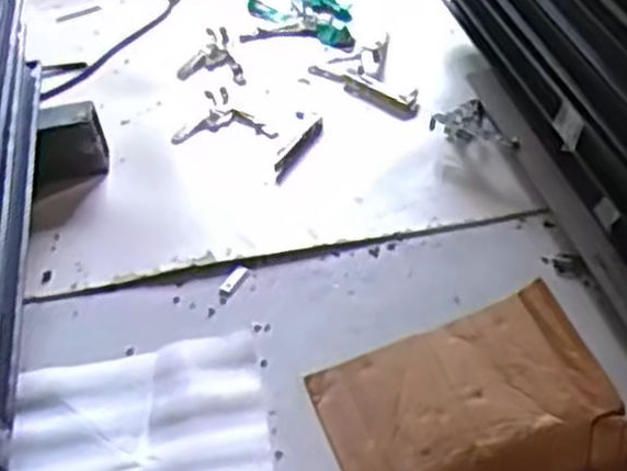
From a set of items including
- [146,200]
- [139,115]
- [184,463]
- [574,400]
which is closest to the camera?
[574,400]

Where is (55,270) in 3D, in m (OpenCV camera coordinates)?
(-0.361, 0.049, 1.243)

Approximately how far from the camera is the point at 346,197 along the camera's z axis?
4.153ft

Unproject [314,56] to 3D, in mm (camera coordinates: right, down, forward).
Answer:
(1, -312, 1526)

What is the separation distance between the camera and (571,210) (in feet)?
3.70

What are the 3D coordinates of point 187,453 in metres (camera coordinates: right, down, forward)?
(-0.141, 0.245, 0.989)

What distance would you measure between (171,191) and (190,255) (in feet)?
0.46

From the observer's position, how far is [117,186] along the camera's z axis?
132.9 centimetres

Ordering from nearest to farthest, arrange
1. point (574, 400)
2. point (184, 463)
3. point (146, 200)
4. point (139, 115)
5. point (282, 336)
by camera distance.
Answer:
point (574, 400), point (184, 463), point (282, 336), point (146, 200), point (139, 115)

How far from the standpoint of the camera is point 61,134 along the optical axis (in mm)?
1331

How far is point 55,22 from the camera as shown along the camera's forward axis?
170.2cm

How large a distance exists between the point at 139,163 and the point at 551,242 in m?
0.64

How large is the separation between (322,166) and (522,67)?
32.8cm

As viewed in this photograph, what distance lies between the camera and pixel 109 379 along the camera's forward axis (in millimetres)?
1068

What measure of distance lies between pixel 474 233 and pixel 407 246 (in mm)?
95

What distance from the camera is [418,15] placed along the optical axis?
5.241 ft

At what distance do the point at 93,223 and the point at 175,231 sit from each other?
5.01 inches

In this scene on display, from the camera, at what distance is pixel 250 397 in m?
1.03

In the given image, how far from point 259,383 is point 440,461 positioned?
319 mm

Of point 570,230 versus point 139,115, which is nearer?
point 570,230

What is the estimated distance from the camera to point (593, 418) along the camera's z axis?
80.4cm

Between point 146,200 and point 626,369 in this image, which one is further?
point 146,200
